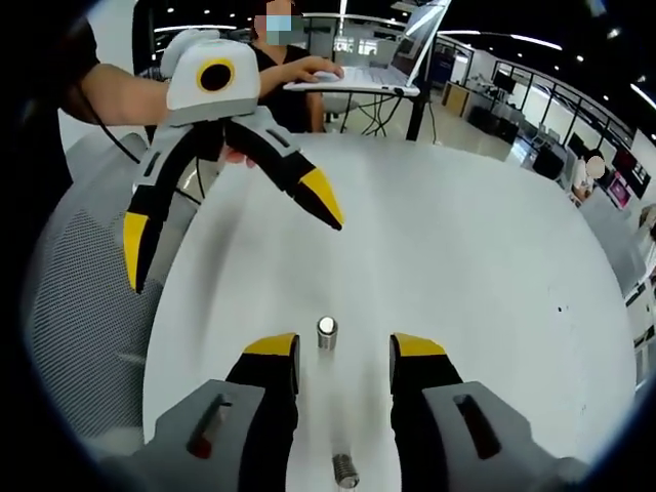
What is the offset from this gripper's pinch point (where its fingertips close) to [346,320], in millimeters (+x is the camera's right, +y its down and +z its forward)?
(5, 16, 79)

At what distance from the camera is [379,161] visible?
41.2cm

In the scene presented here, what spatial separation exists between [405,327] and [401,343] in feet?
0.40

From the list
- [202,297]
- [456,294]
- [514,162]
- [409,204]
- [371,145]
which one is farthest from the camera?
[514,162]

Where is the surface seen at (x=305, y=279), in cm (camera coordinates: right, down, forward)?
(-3.4, 4.1, 23.2)

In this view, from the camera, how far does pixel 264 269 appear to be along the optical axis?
236 mm

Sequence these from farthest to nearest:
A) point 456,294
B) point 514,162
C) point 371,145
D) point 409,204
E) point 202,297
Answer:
point 514,162, point 371,145, point 409,204, point 456,294, point 202,297

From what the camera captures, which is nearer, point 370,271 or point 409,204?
point 370,271

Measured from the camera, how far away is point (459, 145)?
96.75 inches

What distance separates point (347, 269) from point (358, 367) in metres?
0.11

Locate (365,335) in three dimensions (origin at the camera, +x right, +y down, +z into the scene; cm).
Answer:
(2.7, 9.1, 19.5)

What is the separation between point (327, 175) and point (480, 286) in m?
0.30

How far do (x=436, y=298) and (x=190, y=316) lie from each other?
27.6cm

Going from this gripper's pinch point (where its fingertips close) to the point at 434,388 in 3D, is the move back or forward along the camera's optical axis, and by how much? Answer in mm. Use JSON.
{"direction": "back", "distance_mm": 70}

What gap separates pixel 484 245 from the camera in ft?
0.93

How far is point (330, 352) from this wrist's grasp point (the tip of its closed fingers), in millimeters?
71

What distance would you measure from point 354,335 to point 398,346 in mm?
113

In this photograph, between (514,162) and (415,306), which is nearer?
(415,306)

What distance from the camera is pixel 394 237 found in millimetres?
281

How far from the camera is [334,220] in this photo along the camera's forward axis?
16.3 centimetres

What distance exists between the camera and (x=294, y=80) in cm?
36.0

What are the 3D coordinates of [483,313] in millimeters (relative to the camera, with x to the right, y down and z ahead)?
(178, 87, 211)

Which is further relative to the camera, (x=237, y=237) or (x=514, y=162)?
(x=514, y=162)

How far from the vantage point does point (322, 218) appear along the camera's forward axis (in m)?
0.17

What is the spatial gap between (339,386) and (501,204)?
0.46 metres

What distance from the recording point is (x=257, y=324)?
7.61 inches

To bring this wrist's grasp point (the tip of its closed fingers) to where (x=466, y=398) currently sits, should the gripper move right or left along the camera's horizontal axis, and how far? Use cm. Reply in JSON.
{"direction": "right", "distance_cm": 3.8}
